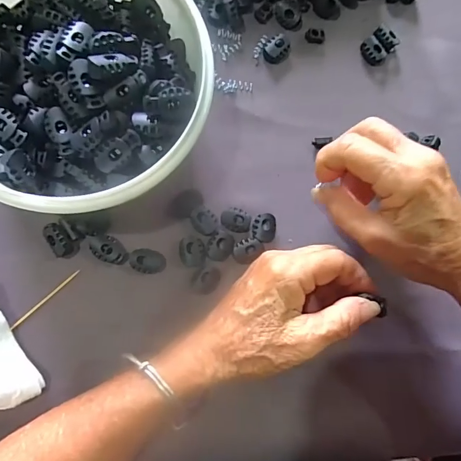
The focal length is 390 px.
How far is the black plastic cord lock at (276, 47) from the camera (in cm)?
31.1
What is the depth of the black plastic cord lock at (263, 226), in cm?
29.6
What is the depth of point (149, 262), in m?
0.281
